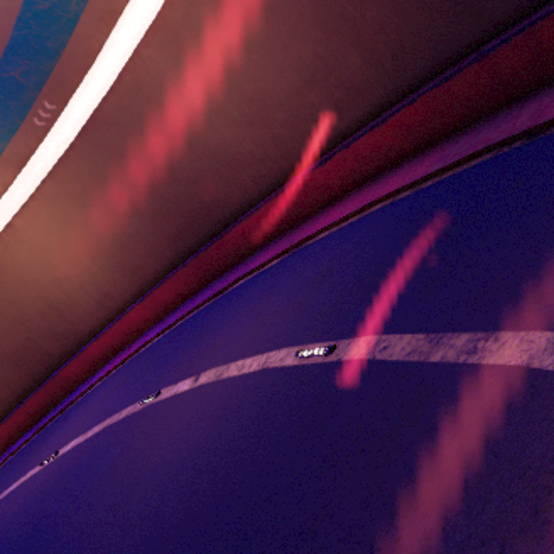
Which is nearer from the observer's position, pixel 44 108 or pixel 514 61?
pixel 514 61

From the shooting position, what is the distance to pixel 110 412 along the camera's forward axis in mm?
19193

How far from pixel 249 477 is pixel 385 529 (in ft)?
10.9

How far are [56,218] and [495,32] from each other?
19.8 m

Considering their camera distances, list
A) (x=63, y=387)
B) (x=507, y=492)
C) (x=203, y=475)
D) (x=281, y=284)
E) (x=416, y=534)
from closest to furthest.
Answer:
1. (x=507, y=492)
2. (x=416, y=534)
3. (x=203, y=475)
4. (x=281, y=284)
5. (x=63, y=387)

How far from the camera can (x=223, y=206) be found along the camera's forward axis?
20.4 metres

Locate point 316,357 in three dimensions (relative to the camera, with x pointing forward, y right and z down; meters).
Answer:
(9.56, 0.74, 1.36)

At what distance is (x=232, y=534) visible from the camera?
298 inches

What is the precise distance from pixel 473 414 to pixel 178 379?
11319mm

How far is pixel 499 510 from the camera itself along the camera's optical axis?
14.7 feet

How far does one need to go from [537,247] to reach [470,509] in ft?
11.5

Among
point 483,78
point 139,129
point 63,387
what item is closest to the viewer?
point 483,78

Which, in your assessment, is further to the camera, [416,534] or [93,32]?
[93,32]

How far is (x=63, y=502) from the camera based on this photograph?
50.2 feet

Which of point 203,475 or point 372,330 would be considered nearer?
point 372,330

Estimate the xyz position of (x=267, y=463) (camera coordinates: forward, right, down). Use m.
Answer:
(8.20, -0.08, 2.67)

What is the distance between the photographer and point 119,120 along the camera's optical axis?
64.7 feet

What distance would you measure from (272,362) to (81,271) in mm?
17161

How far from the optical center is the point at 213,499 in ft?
28.6

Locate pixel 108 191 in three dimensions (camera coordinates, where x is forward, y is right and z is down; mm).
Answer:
(22383, -6628, -3528)

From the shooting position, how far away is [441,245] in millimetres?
8891

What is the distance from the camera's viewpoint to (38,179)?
2388cm

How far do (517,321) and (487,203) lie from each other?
3347 mm
